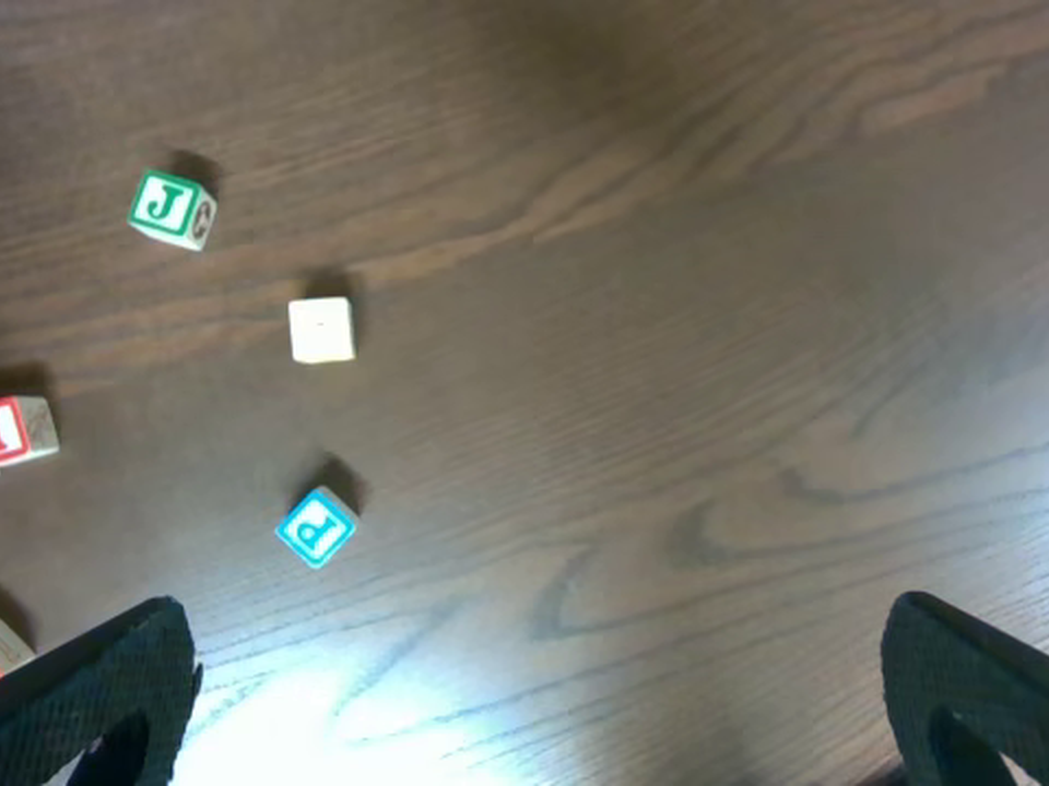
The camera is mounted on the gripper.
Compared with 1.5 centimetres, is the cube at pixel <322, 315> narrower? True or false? False.
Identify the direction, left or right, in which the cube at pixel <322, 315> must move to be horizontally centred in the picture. right
